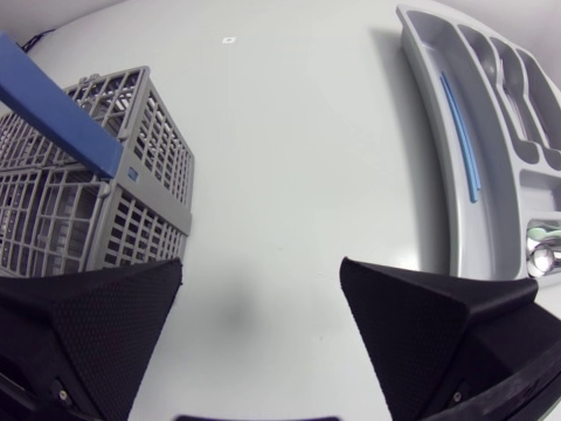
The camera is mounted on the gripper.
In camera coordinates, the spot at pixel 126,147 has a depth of 121 millimeters.
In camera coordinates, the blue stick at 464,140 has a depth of 238 millimeters.
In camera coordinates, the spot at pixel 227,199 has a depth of 234 millimeters.
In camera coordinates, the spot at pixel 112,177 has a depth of 112 millimeters.
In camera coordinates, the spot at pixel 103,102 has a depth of 137 millimeters.
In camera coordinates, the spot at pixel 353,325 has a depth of 194 millimeters.
